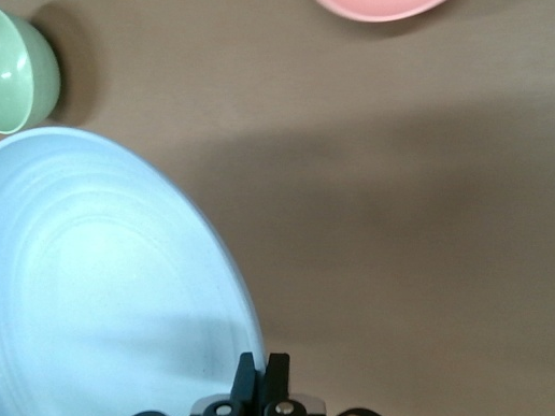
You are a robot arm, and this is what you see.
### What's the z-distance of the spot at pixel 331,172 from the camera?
About 36.4 cm from the camera.

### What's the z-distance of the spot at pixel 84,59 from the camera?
About 47.1 cm from the camera.

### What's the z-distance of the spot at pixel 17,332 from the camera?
About 22.1 cm from the camera.

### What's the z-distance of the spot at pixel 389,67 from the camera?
About 32.1 cm from the camera.

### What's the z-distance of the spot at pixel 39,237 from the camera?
About 20.9 cm from the camera.

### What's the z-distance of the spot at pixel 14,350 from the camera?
About 22.1 cm from the camera.

